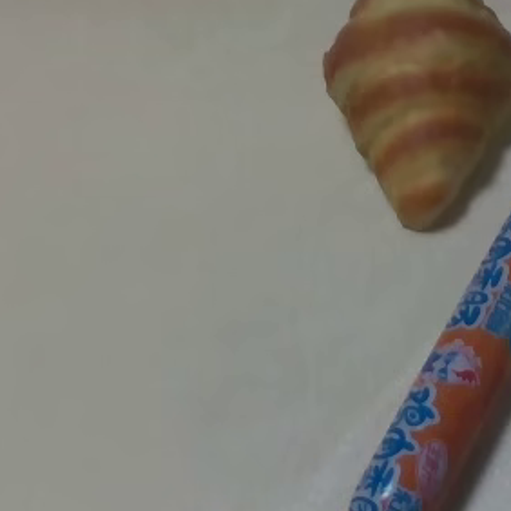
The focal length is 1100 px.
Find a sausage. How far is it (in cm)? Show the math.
Location: (412, 475)
Edges: (434, 347), (504, 385)
Apparent size = √((504 − 434)² + (385 − 347)²) = 80 px
Physical size ≈ 2.8 cm
Distance = focal length × physical size / apparent size = 1100 × 2.8 / 80 = 38.5 cm
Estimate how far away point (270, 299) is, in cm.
43.4
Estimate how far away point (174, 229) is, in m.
0.453
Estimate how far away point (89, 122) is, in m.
0.485
